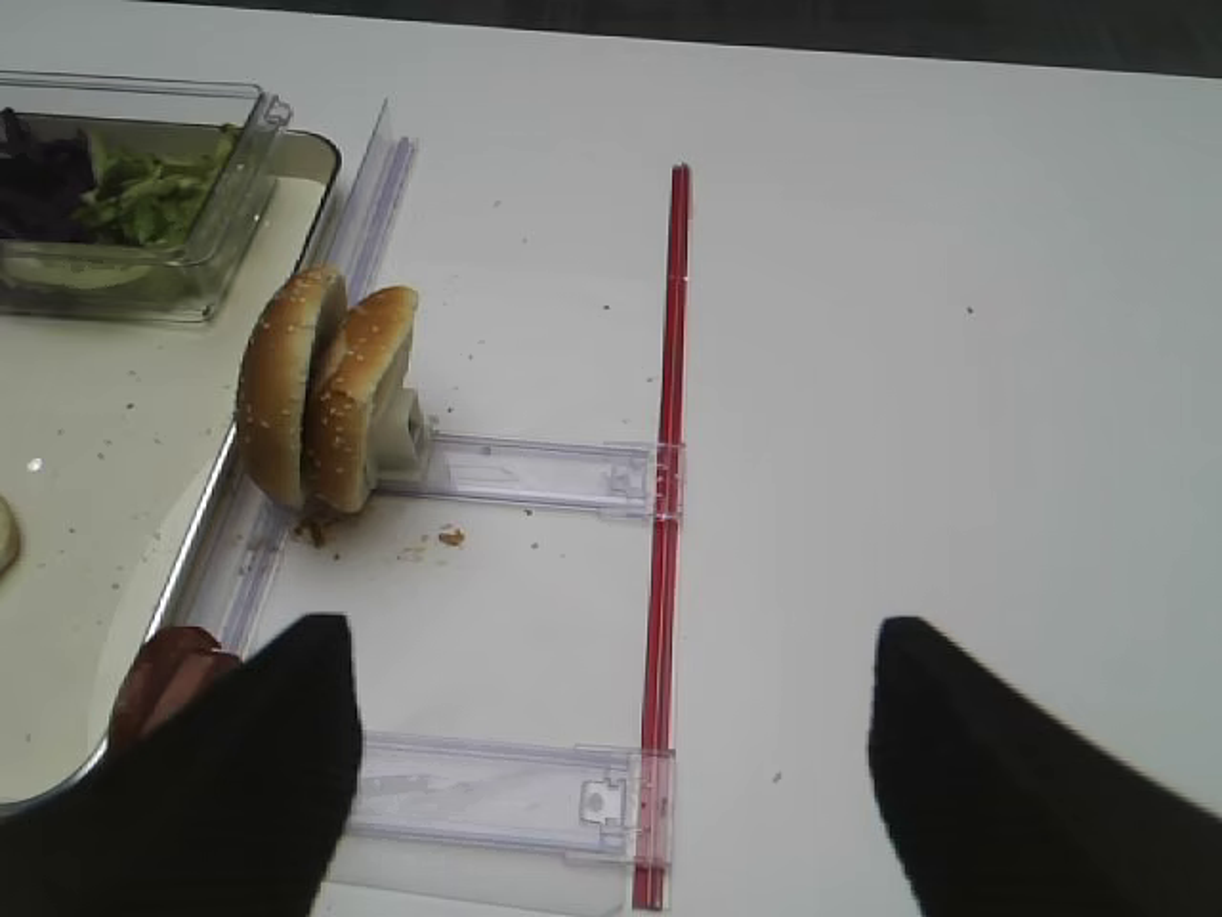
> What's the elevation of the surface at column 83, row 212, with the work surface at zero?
29 millimeters
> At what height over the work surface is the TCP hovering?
227 millimeters
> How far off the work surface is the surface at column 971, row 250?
0 millimeters
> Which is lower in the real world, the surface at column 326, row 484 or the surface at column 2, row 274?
the surface at column 2, row 274
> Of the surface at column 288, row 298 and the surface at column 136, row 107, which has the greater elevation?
the surface at column 288, row 298
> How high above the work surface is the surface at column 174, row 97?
45 millimeters
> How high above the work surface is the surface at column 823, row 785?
0 millimeters
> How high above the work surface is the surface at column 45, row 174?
32 millimeters
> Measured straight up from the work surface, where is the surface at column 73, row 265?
30 millimeters
